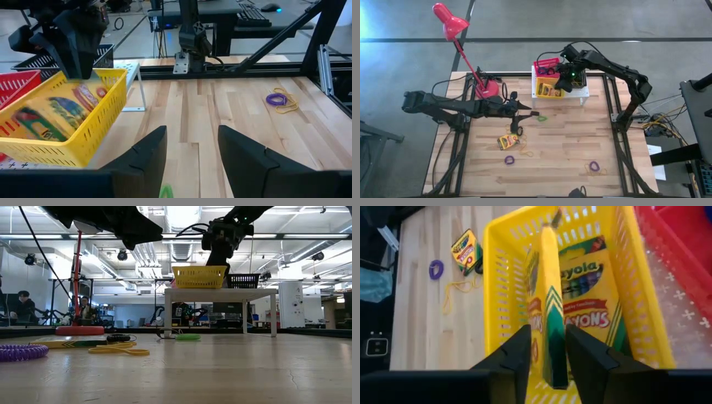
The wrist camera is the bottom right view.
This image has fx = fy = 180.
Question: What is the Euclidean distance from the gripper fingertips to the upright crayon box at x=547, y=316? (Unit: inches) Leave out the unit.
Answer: 0.6

